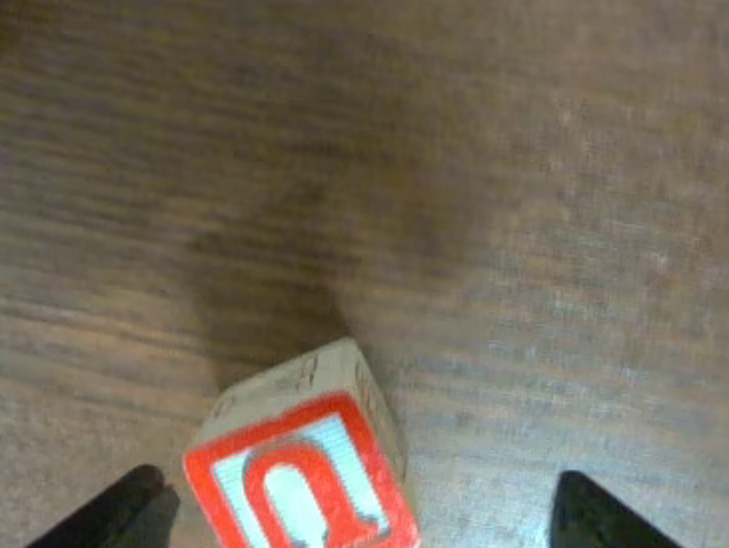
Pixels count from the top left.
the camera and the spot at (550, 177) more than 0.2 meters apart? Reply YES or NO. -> NO
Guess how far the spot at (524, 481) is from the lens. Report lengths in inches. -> 5.5
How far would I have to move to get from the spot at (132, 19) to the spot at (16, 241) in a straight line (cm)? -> 5.0
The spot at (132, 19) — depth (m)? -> 0.124
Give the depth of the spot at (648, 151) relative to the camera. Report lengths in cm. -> 13.0
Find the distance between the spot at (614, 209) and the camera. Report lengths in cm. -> 13.1
